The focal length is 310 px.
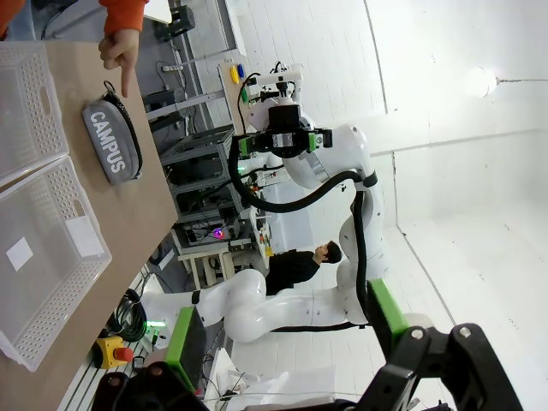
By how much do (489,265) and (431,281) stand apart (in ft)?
1.998

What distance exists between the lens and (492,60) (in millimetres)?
2550

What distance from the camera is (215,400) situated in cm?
98.7

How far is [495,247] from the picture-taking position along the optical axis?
8.176 feet

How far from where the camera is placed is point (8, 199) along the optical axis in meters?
0.397

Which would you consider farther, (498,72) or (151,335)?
(498,72)

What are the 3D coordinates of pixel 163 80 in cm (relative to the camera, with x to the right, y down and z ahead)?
(-101.4, -127.8, 270.4)

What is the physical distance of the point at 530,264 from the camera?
207.7cm

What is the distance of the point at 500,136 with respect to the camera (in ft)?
9.412

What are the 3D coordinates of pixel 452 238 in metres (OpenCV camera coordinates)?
(1.980, 0.281, 2.922)

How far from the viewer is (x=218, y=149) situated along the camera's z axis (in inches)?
86.07

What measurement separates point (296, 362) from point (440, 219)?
242.1cm

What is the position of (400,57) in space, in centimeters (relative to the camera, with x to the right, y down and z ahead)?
(139.8, -163.1, 279.6)

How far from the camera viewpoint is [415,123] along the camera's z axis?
3047mm

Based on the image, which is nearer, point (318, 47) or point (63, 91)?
point (63, 91)

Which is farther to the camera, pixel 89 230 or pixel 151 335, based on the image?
pixel 151 335

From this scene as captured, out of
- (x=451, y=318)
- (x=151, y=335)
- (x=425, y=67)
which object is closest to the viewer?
(x=151, y=335)

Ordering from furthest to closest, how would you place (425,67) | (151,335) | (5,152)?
(425,67), (151,335), (5,152)

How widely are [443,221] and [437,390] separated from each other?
7.818 feet

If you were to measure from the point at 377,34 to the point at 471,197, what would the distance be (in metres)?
2.191

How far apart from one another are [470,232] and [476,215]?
16.17 inches

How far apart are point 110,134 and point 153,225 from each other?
31.2 cm

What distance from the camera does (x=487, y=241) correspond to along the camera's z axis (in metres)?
2.621
